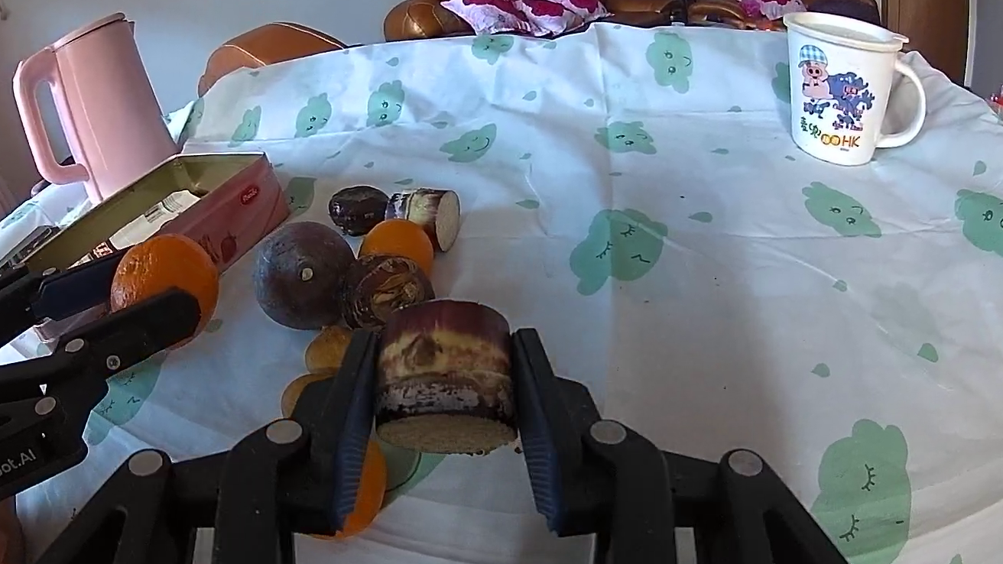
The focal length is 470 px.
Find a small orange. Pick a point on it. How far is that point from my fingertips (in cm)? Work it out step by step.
Where the fingertips would meet: at (444, 350), depth: about 12.9 cm
Small orange: at (403, 238), depth: about 22.1 cm
Ahead = object depth - fingertip depth = 22.1 - 12.9 = 9.2 cm
Right of the fingertips: about -1.9 cm
Down from the fingertips: about -2.9 cm
Total distance = sqrt(ahead^2 + right^2 + down^2) = sqrt(9.2^2 + (-1.9)^2 + (-2.9)^2) = 9.8 cm
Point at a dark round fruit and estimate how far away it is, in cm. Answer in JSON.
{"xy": [305, 259], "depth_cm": 19.5}
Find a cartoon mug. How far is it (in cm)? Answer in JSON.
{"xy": [823, 55], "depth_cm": 21.9}
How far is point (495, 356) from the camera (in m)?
0.102
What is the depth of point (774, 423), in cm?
12.1
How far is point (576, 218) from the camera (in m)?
0.250
